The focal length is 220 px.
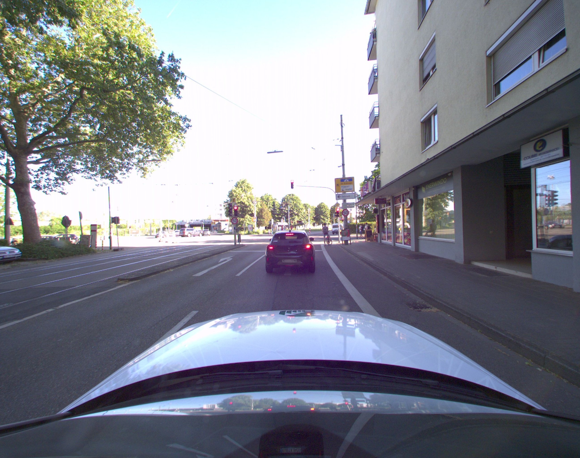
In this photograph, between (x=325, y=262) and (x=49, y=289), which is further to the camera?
(x=325, y=262)

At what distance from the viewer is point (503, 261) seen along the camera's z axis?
662 centimetres

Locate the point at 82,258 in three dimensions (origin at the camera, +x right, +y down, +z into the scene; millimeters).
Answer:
(-13415, 1913, 13787)

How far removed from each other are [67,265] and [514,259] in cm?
1791

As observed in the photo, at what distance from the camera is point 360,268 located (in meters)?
7.97

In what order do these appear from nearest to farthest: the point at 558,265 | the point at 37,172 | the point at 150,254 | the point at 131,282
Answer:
the point at 558,265, the point at 131,282, the point at 150,254, the point at 37,172

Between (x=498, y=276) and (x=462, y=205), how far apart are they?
105 inches

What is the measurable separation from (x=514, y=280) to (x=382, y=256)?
15.3ft

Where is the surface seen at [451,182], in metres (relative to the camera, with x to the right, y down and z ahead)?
(5.63, -1.61, 7.78)

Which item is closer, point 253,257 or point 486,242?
point 486,242

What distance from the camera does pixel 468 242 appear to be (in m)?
7.04

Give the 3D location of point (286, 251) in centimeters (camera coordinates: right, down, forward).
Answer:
(-24, 75, 705)

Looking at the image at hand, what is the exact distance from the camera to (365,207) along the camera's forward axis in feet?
132

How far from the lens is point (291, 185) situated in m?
20.7

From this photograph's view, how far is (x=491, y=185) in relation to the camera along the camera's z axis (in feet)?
22.8

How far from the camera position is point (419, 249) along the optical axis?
1043 centimetres

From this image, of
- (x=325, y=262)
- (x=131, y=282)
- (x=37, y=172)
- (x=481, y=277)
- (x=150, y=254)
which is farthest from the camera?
(x=37, y=172)

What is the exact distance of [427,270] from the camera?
250 inches

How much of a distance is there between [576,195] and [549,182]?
126 cm

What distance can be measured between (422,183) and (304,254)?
22.5 feet

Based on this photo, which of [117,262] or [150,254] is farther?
[150,254]

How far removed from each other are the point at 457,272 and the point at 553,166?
309 cm

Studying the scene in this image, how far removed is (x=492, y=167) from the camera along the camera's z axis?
693cm
